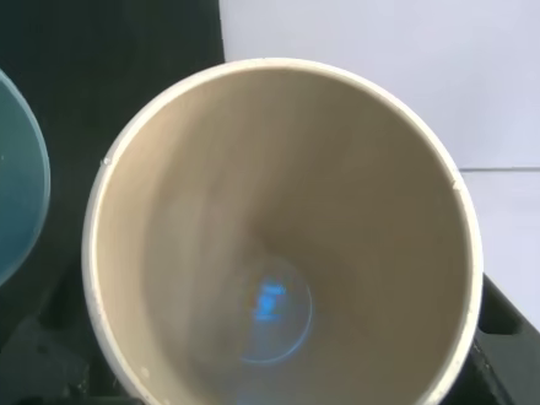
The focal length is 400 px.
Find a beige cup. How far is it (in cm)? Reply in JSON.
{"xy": [284, 253], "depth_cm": 14.1}
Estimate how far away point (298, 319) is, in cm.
13.7
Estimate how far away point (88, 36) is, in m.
0.259
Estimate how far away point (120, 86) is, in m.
0.288
